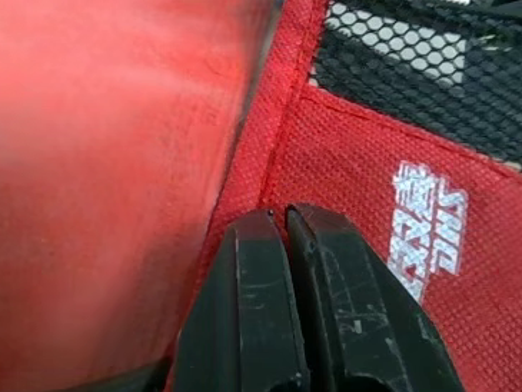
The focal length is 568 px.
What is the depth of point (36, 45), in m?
0.129
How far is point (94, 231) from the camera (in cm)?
10.4
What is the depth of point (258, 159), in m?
0.116
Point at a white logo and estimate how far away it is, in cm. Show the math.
Position in the image: (430, 231)
Endpoints: (391, 228), (462, 232)
Size in pixels = √((462 - 391)² + (232 - 228)²) = 71 px
Physical size ≈ 1.5 cm
Depth = focal length · physical size / size in pixels = 568 · 1.5 / 71 = 12.0 cm
